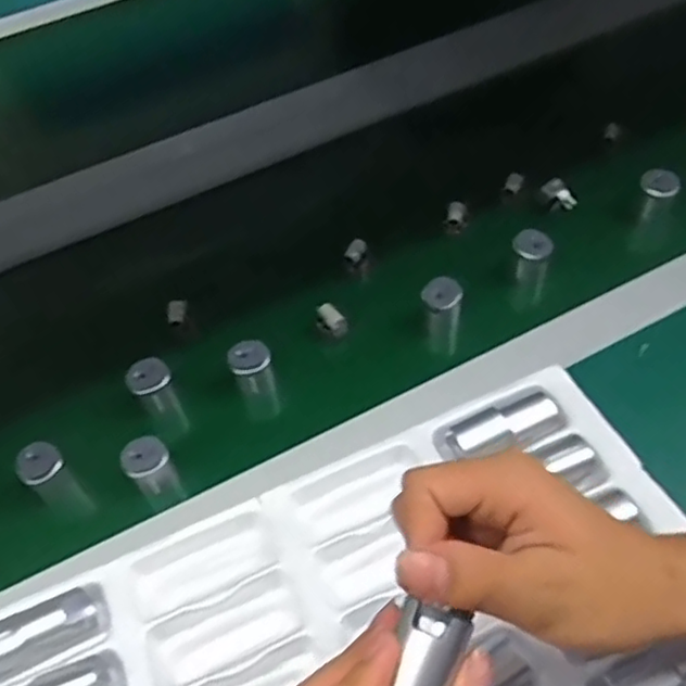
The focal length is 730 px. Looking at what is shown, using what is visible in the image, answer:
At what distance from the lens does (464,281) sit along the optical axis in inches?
26.69

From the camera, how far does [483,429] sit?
484mm

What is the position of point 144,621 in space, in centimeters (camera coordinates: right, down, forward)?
(-12.0, 16.8, 43.9)

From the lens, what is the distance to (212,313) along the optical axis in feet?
3.547

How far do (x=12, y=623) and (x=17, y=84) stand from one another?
4.632 ft

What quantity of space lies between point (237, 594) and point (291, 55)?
4.692ft

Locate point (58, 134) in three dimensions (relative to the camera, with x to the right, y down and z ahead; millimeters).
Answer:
(-646, -473, 1648)

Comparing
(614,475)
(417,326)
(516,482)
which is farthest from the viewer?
(417,326)

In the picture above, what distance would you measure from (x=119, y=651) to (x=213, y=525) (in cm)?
9.0

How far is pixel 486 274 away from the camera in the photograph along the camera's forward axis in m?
0.667

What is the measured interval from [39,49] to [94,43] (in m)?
0.127

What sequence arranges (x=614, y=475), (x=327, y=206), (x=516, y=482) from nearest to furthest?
(x=516, y=482) → (x=614, y=475) → (x=327, y=206)

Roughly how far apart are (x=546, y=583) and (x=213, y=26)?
5.005 feet

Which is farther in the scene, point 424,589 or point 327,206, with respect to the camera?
point 327,206

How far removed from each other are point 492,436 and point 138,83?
4.596 feet

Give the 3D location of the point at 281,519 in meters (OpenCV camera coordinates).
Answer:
(-0.039, 0.114, 0.468)

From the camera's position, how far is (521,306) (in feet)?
2.070

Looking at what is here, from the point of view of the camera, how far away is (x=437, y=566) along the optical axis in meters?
0.255

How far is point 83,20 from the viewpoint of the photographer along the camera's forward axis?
4.848ft

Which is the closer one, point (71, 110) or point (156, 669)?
point (156, 669)

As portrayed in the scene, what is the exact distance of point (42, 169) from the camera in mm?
1724

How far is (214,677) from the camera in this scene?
0.422 metres

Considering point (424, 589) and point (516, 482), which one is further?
point (516, 482)
